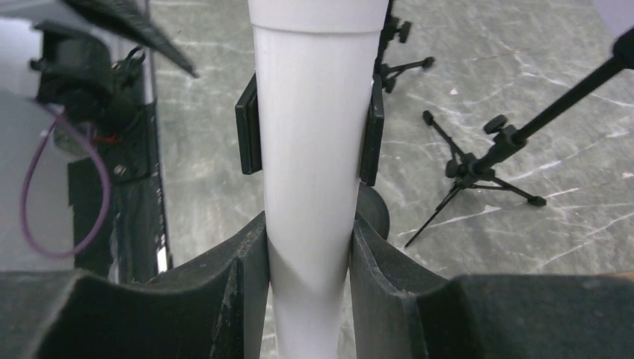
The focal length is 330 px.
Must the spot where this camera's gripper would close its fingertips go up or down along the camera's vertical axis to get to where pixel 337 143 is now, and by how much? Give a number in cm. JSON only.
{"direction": "up", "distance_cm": 2.8}

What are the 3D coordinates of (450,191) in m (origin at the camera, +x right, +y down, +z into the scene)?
(0.162, 0.018, 0.412)

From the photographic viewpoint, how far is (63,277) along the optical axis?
3.4 centimetres

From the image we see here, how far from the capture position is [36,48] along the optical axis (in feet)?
1.080

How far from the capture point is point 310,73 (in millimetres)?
83

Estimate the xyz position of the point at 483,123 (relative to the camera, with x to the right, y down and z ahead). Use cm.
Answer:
(22.9, -7.7, 46.1)

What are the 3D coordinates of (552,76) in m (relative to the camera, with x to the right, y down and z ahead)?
(0.343, -0.151, 0.480)

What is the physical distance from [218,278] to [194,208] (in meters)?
0.394

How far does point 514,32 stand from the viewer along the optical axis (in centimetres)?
50.5

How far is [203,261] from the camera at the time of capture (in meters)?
0.088

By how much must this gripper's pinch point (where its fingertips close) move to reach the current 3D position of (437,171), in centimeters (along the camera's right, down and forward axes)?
(16.2, -2.7, 29.3)

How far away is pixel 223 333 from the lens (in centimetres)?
7.3

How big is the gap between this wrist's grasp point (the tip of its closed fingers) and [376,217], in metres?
0.269

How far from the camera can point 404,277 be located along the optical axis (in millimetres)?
75

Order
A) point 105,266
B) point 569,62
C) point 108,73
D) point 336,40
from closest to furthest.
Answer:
point 336,40
point 108,73
point 105,266
point 569,62

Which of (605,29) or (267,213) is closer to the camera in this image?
(267,213)

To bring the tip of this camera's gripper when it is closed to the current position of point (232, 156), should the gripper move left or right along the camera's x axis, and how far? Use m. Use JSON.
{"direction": "left", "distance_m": 0.121}

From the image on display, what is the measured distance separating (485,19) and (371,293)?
58.2cm

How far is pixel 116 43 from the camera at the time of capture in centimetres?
51.5

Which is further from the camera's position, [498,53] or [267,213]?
[498,53]

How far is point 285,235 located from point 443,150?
0.391m

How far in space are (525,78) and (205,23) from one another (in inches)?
19.98

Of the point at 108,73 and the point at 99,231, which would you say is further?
the point at 99,231

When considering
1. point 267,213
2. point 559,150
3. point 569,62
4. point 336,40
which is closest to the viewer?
point 336,40

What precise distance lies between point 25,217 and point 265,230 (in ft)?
1.636

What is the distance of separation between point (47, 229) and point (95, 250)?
0.078m

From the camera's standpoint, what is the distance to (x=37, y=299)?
33 mm
